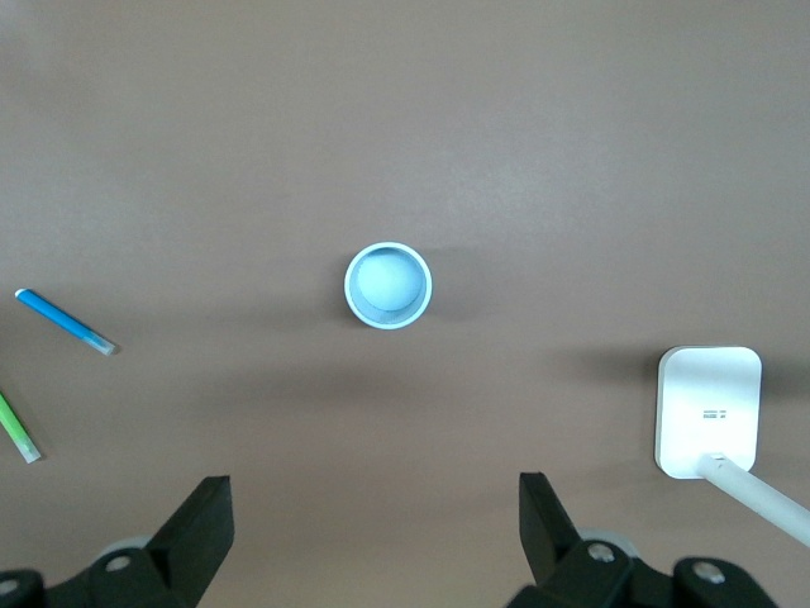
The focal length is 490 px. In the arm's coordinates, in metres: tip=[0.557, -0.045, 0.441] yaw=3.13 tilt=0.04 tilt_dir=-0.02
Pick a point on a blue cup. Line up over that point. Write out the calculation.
Blue cup: at (389, 285)
Where the gripper would land: (406, 325)
Gap right in the picture: about -0.023 m
Gap up in the picture: about 0.035 m
Picture right, in the arm's axes = (cos(yaw), sin(yaw)) = (cos(3.13), sin(3.13)) = (-1.000, 0.012)
Picture up, in the arm's axes = (-sin(yaw), cos(yaw)) = (-0.012, -1.000)
Move = gap right * picture right + gap up * picture up = -0.023 * (-1.000, 0.012) + 0.035 * (-0.012, -1.000) = (0.023, -0.035) m
Goal = tip + move = (0.557, -0.045) + (0.023, -0.035) = (0.580, -0.080) m
Length of the move = sqrt(0.023^2 + (-0.035)^2) = 0.042 m
Lined up already (within 0.02 m)? 0.042 >= 0.02, so no
